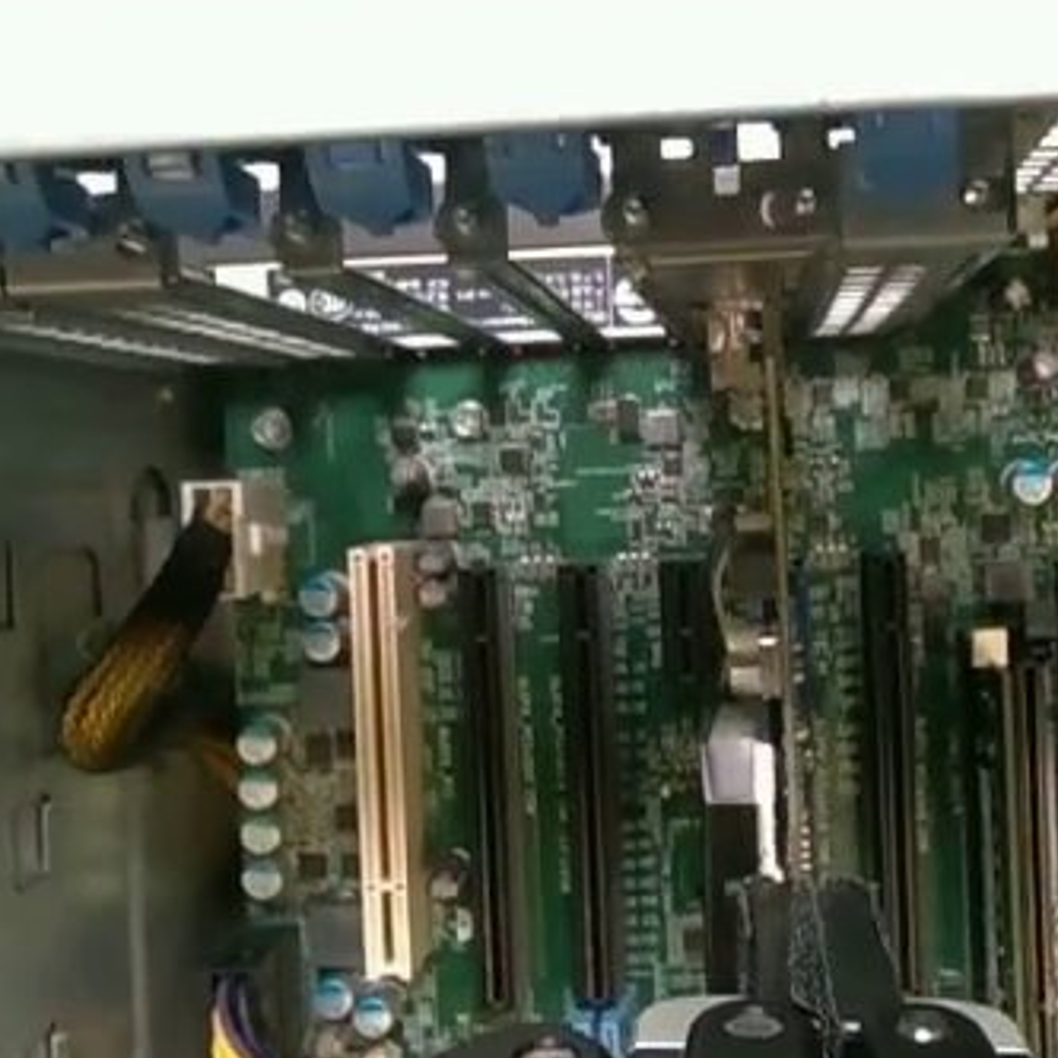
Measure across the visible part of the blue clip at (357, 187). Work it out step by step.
Real span: about 1.3 cm
Edge pixels: (312, 187), (430, 187)
Apparent span = 430 - 312 = 118 px
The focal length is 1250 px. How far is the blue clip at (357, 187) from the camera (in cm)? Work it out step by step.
Depth = focal length * real span / apparent span = 1250 * 1.3 / 118 = 13.8 cm
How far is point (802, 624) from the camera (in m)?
0.26
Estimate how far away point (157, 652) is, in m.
0.20
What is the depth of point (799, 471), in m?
0.26
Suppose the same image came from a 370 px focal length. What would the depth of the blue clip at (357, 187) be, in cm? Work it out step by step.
Depth = focal length * real span / apparent span = 370 * 1.3 / 118 = 4.1 cm
